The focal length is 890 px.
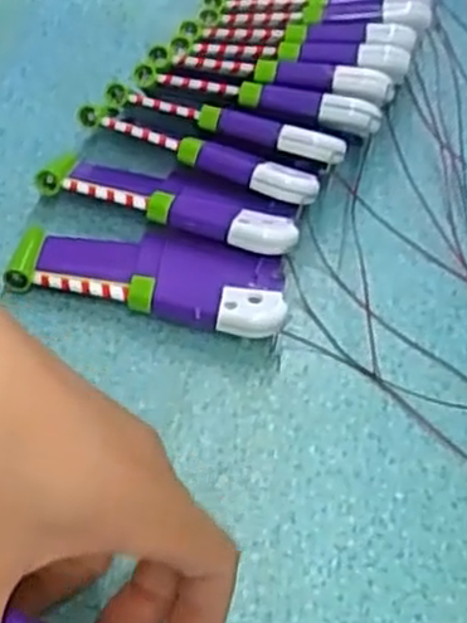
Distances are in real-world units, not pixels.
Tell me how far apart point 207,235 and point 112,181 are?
0.054 metres

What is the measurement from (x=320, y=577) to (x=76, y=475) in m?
0.130

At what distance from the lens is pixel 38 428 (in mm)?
226

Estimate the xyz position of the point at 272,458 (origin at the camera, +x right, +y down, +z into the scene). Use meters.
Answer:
(0.014, 0.057, 0.353)

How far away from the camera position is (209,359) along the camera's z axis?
37.3 cm

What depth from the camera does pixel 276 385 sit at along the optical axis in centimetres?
37.3

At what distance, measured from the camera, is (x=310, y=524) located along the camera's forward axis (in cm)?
33.8

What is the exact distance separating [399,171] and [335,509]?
167 mm

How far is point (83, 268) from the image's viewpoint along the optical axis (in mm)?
383

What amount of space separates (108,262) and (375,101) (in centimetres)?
14.8

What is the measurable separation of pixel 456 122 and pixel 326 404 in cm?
18.6

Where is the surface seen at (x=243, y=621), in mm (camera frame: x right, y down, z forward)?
(3, 107, 315)

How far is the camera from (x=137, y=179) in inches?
16.07

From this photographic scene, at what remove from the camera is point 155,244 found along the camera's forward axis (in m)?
0.390

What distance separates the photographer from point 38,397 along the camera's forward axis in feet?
0.752

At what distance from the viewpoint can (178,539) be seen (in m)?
0.256

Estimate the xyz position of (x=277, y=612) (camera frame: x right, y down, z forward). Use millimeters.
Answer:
(14, 104, 318)
